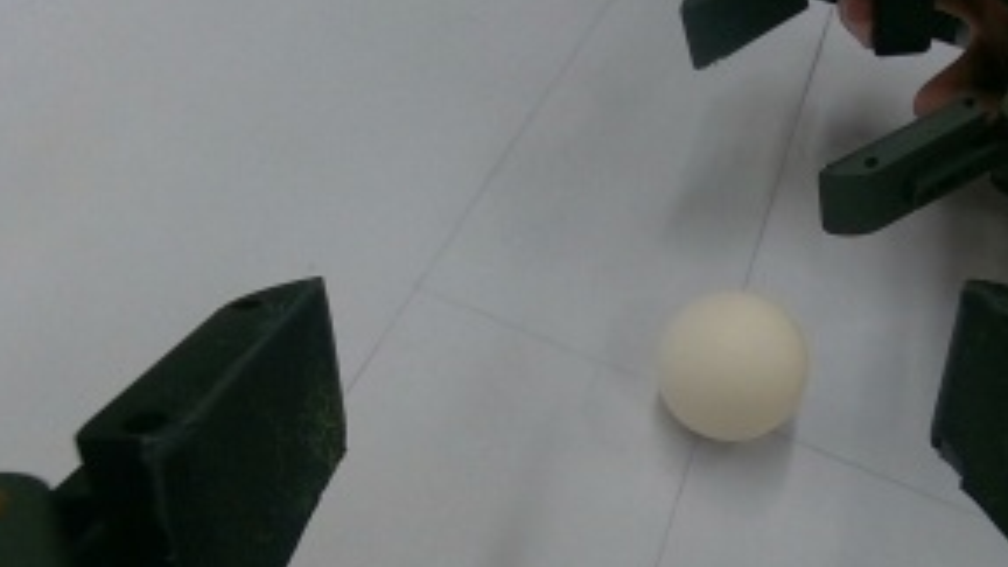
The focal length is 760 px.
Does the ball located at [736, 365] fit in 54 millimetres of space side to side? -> yes
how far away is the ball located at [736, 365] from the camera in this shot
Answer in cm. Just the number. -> 19.0
